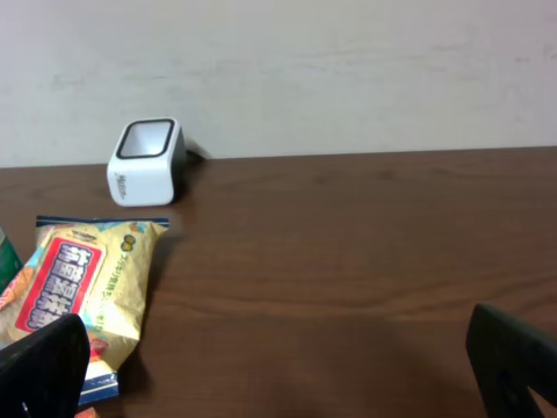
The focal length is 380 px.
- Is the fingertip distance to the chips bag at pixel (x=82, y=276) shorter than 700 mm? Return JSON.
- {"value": true}
